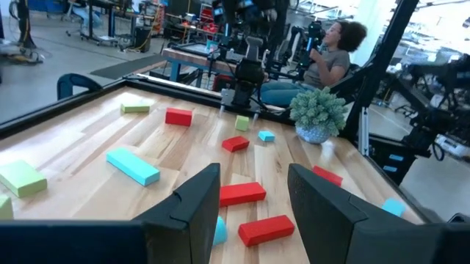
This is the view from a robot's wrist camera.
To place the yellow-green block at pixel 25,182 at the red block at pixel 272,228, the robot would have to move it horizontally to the right in the image.
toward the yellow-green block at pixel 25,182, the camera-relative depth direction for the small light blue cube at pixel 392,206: closer
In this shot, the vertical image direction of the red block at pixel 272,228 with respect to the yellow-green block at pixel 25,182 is down.
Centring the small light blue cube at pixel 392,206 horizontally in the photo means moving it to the left.
